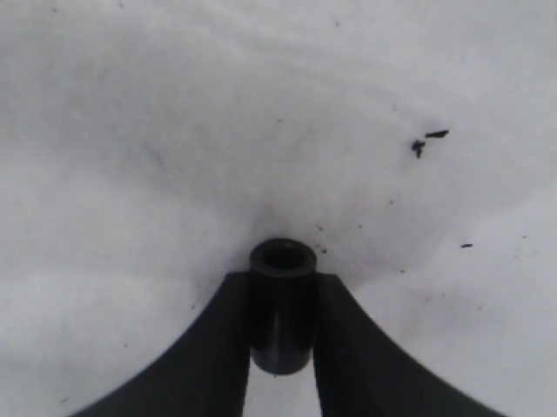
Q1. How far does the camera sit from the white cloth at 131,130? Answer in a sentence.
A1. I'd estimate 3.7 in.

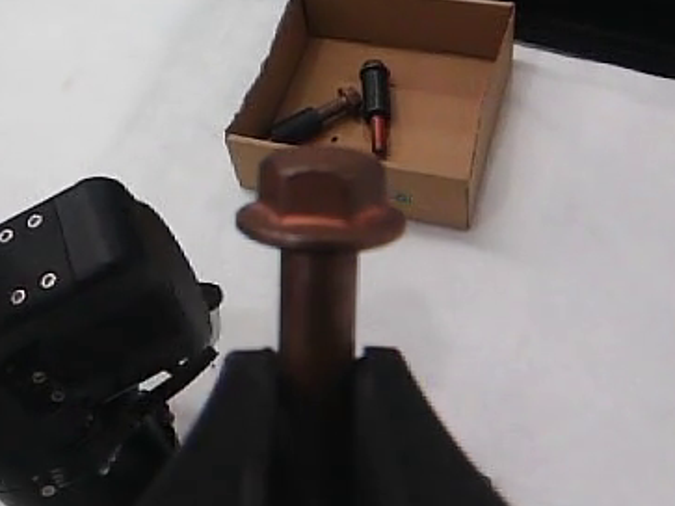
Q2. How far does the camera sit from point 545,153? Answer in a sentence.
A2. I'd estimate 22.1 in.

